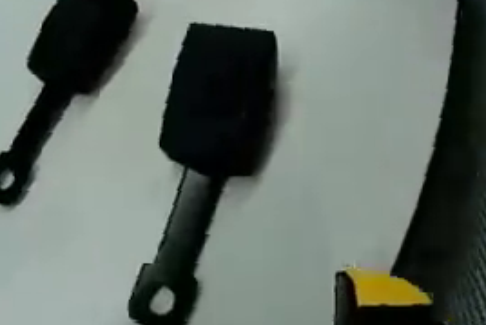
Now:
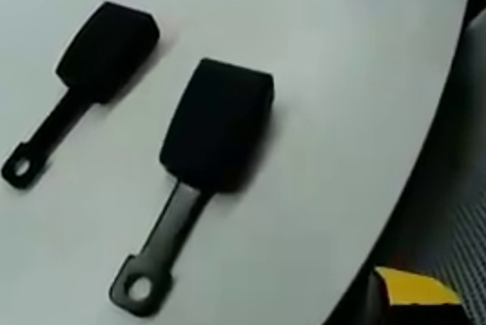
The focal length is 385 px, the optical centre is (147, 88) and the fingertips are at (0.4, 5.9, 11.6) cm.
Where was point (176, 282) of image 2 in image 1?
[202, 288]
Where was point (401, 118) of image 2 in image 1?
[418, 66]
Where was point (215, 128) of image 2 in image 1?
[216, 106]
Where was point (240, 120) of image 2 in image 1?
[245, 88]
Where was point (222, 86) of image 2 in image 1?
[217, 52]
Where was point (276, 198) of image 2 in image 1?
[297, 175]
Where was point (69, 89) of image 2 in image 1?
[45, 84]
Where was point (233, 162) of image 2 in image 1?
[243, 138]
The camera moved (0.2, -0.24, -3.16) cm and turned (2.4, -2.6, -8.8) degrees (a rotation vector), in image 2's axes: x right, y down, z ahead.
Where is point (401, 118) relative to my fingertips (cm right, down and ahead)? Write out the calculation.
Same point in image 1: (418, 66)
Lens distortion: too large to triangulate
Depth by eye ≈ 20.8 cm
Right of the camera ≈ 16.3 cm
Down from the camera ≈ 2.0 cm
Offset = (right, down, depth) - fingertips = (16.3, 2.0, 20.8) - (0.4, 5.9, 11.6) = (15.9, -3.9, 9.2) cm
Is that point where the fingertips would close? no
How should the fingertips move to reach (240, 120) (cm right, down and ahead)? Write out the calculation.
Same point in image 1: (245, 88)
Lens distortion: small
Corrected for the turn = (245, 88) rotated by (-2.4, 2.6, 8.8) degrees = (262, 121)
Shift in x = 262 - 240 = 22 px
Pixels from centre = 262 - 147 = 115 px
Depth = (focal length * move right - pixels from centre * move ahead) / shift = (385 * 0.2 - 115 * (-3.16)) / 22 = (77 - (-363.4)) / 22 = 440.4 / 22 = 20.0 cm
Right of the camera = (x - centre x) * depth / focal length = (240 - 147) * 20.0 / 385 = 4.8 cm
Down from the camera = (y - centre y) * depth / focal length = (120 - 88) * 20.0 / 385 = 1.7 cm
Offset = (right, down, depth) - fingertips = (4.8, 1.7, 20.0) - (0.4, 5.9, 11.6) = (4.4, -4.2, 8.4) cm
Is that point where the fingertips would close? no
